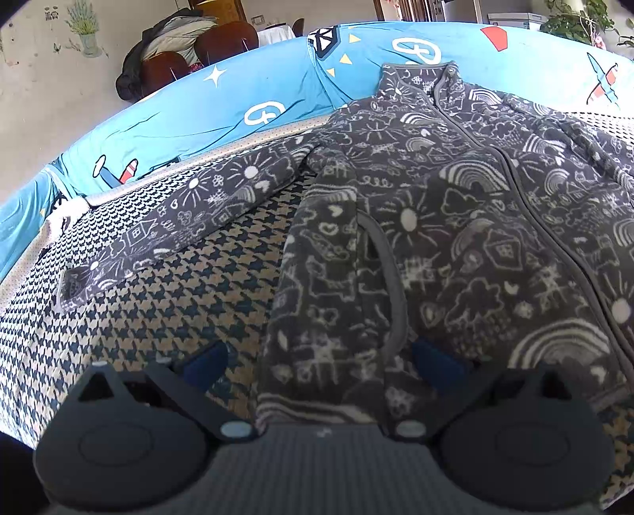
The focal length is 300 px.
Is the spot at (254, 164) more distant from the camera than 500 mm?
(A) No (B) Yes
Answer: (A)
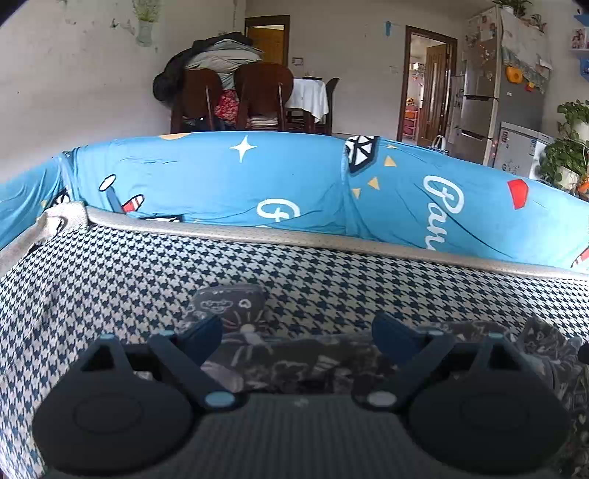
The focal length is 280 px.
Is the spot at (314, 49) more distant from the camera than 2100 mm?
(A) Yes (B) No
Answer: (A)
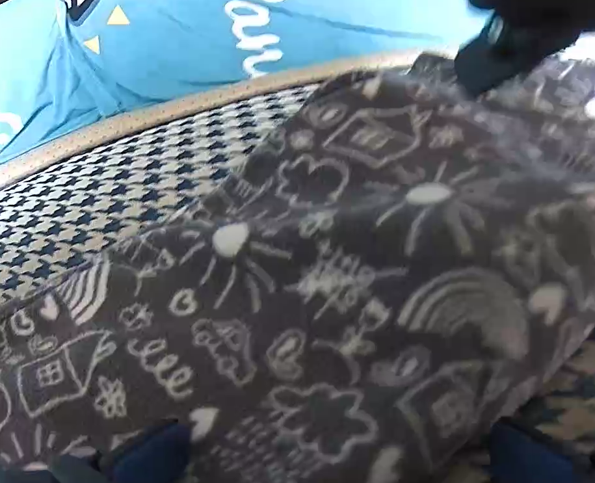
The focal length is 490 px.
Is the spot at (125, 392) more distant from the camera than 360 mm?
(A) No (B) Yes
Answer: (A)
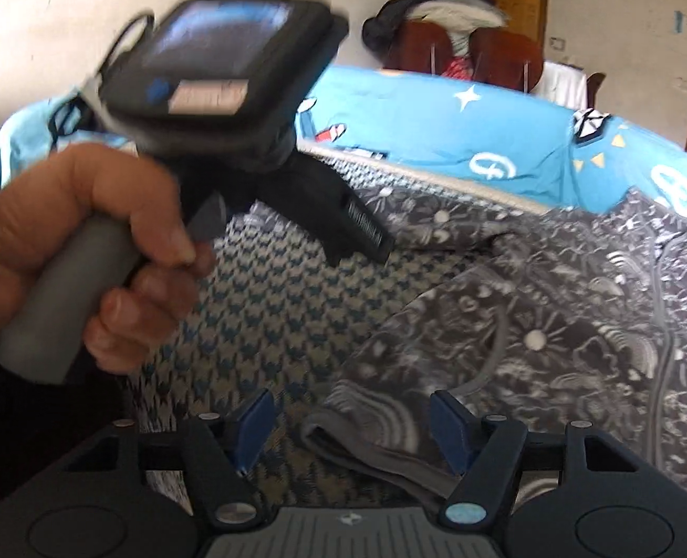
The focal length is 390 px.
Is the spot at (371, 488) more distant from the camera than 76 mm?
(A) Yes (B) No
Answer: (A)
